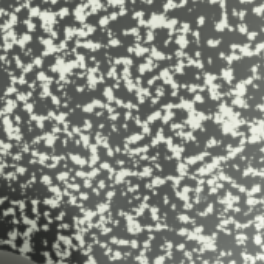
Question: How far does the surface at (x=98, y=14) lie from the point of view of this shot (millimeters)? Roughly is fine. Leave out the unit.
Answer: 125

Question: How much distance separates the camera from the surface at (x=221, y=191) (millimeters)? Roughly is fine. Leave out the unit.
Answer: 135

Question: How far does the surface at (x=199, y=187) lie from the point of view of this shot (millimeters)? Roughly is fine. Leave out the unit.
Answer: 135

Question: Where along the depth axis is the surface at (x=215, y=117), counting from the camera (millimeters)? Roughly is fine. Leave out the unit.
Answer: 131

